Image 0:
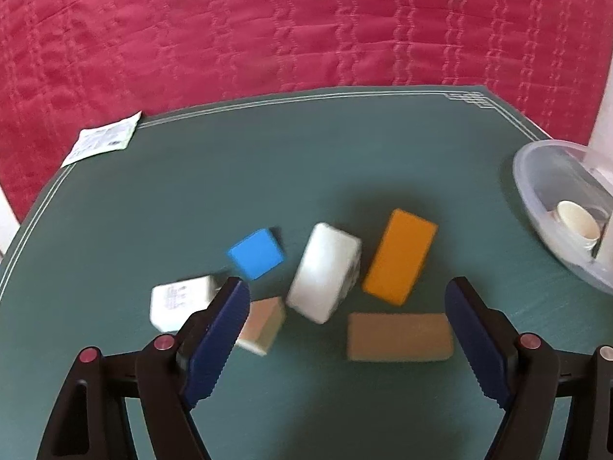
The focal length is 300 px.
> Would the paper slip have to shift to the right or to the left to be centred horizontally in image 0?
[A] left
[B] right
B
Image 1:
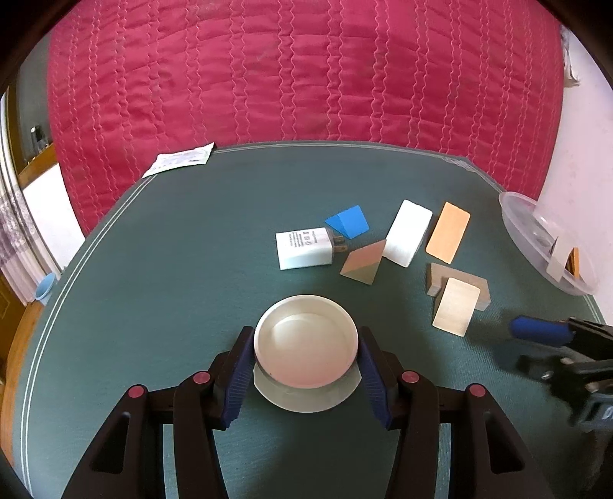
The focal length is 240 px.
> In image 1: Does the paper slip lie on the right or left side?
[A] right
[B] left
B
